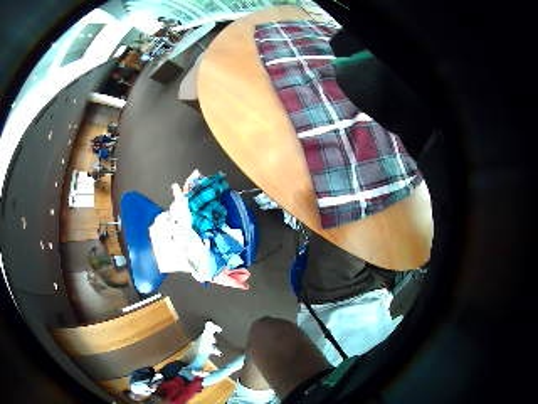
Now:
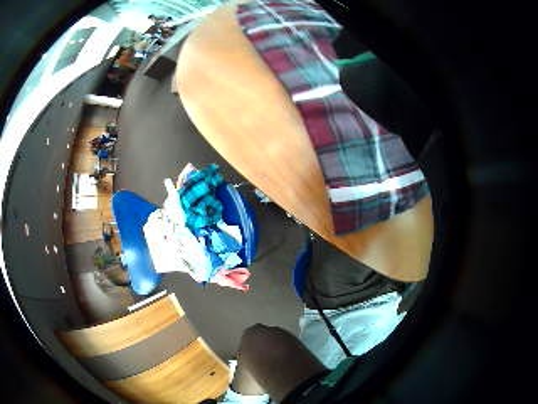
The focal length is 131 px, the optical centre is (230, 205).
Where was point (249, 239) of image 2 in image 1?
[250, 243]
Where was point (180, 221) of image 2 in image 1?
[187, 223]
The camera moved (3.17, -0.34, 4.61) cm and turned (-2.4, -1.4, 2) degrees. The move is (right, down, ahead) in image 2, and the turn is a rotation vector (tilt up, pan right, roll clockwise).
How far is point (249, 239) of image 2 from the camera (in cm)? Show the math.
Match in image 1: (250, 243)
Lens distortion: small
Without the rotation = (250, 243) rotated by (2.4, 1.4, -2) degrees = (254, 236)
Shift in x = 254 − 249 = 5 px, too small to triangulate
Depth ≈ 52.0 cm
